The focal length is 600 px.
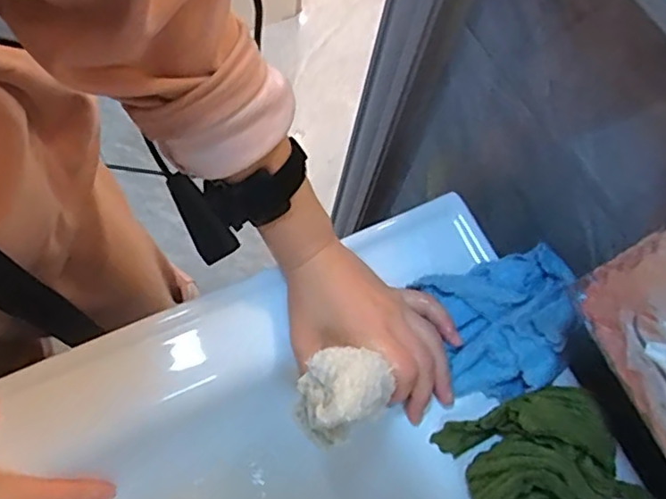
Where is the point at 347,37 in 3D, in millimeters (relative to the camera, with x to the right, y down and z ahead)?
(35, -528, 1489)

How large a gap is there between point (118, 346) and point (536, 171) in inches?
14.48

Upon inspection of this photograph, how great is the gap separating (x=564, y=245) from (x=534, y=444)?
6.82 inches

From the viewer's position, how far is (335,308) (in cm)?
43.2

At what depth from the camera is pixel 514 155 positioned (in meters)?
0.531

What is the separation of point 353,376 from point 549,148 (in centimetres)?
25.4

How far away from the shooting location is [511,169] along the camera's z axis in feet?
1.772

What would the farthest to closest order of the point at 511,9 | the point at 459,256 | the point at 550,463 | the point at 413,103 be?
the point at 413,103
the point at 459,256
the point at 511,9
the point at 550,463

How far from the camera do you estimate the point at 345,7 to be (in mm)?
1480

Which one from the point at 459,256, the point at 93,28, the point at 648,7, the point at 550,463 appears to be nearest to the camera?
the point at 93,28

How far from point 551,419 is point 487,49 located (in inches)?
11.26

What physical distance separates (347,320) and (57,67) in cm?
24.7

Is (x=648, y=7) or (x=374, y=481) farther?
(x=374, y=481)

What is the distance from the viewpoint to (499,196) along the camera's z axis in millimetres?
565

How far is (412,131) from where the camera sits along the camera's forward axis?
25.11 inches

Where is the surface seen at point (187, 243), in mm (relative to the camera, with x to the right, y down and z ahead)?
(-353, -16, 1433)

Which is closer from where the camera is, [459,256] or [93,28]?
[93,28]

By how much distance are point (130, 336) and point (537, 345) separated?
11.83 inches

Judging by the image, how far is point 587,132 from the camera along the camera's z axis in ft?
1.486

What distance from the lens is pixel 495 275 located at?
0.461m

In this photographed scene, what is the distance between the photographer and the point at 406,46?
1.944 feet

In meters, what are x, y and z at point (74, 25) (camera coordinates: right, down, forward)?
(-0.129, -0.112, 0.287)

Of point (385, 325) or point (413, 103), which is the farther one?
point (413, 103)
